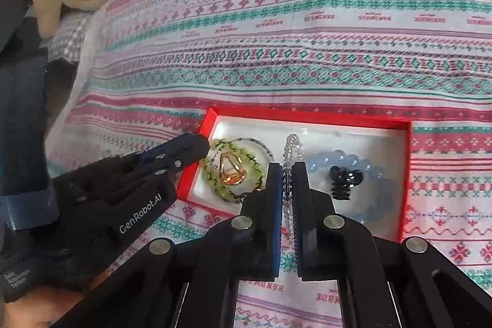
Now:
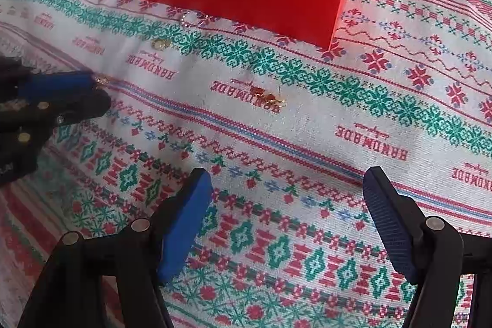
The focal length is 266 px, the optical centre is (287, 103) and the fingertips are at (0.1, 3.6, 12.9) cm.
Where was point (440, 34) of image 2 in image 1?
[476, 203]
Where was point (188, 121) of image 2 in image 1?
[305, 320]
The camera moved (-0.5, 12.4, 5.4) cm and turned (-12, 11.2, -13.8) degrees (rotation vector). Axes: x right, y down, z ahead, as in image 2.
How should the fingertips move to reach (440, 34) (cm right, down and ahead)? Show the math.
In image 1: (476, 203)
Lens distortion: too large to triangulate
Depth by eye ≈ 16.0 cm
Right of the camera ≈ 10.7 cm
Down from the camera ≈ -4.8 cm
Offset = (right, down, depth) − fingertips = (10.7, -4.8, 16.0) − (0.1, 3.6, 12.9) = (10.6, -8.4, 3.1) cm
Between the fingers? no
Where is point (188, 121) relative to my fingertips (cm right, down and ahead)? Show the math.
In image 1: (305, 320)
Lens distortion: too large to triangulate
Depth by eye ≈ 13.8 cm
Right of the camera ≈ -5.4 cm
Down from the camera ≈ 1.0 cm
Offset = (right, down, depth) − fingertips = (-5.4, 1.0, 13.8) − (0.1, 3.6, 12.9) = (-5.5, -2.6, 0.9) cm
Between the fingers? no
